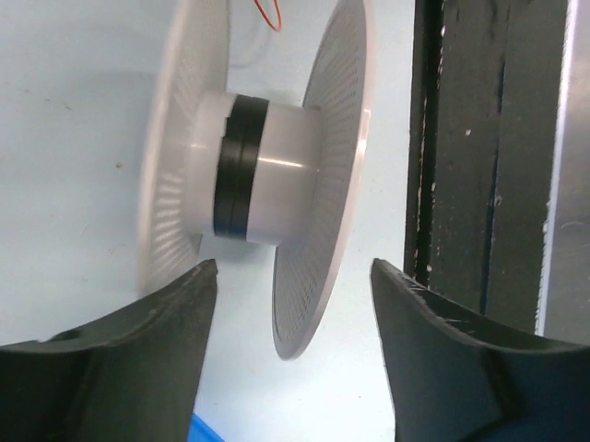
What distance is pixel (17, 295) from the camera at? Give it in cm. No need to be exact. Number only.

29

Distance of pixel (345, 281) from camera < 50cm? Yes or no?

yes

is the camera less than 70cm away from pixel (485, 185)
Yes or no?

yes

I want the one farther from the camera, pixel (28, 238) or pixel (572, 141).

pixel (572, 141)

